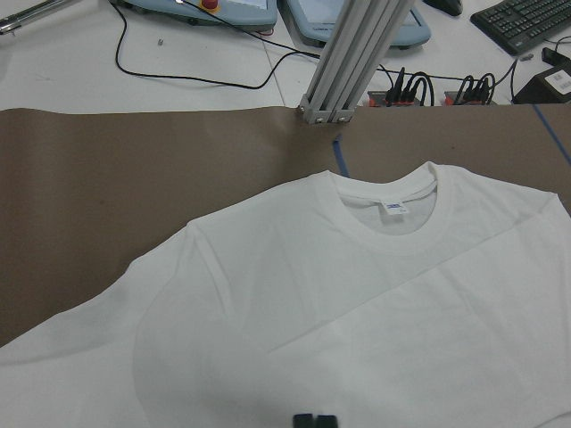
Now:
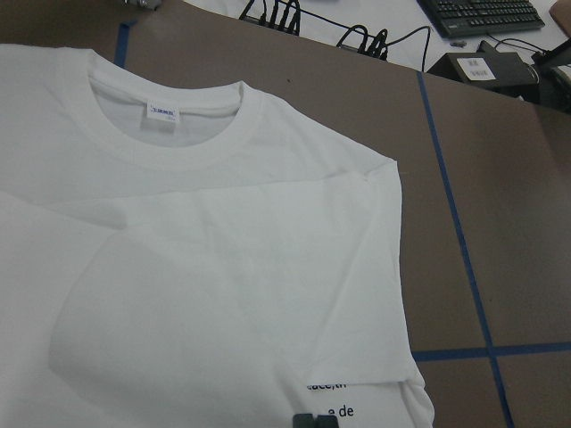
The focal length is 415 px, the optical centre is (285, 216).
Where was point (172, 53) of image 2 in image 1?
[374, 154]
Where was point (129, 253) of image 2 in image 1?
[426, 328]
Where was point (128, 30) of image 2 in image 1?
[339, 144]
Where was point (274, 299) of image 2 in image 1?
[528, 337]
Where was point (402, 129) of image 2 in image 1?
[546, 163]
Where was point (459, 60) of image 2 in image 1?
[546, 78]
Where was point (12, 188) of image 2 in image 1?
[335, 299]
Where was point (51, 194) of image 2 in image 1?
[359, 297]
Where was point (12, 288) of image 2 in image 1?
[373, 377]
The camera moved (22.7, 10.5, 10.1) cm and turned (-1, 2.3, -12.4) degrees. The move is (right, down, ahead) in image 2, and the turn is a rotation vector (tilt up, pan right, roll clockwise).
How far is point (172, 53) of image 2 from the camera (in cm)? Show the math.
Match in image 1: (374, 154)
Lens distortion: small
With the camera's turn undone = (374, 154) rotated by (1, -2.3, 12.4) degrees = (369, 166)
Shift in x = 369 − 172 = 197 px
Pixels from centre = 369 − 285 = 84 px
Depth = (focal length × move right − pixels from centre × move ahead) / shift = (415 × 22.7 − 84 × 10.1) / 197 = (9420.5 − 848.4) / 197 = 8572.1 / 197 = 43.5 cm
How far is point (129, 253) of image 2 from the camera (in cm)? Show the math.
Match in image 1: (426, 328)
Lens distortion: small
With the camera's turn undone = (426, 328) rotated by (1, -2.3, 12.4) degrees = (381, 344)
Shift in x = 381 − 129 = 252 px
Pixels from centre = 381 − 285 = 96 px
Depth = (focal length × move right − pixels from centre × move ahead) / shift = (415 × 22.7 − 96 × 10.1) / 252 = (9420.5 − 969.6) / 252 = 8450.9 / 252 = 33.5 cm
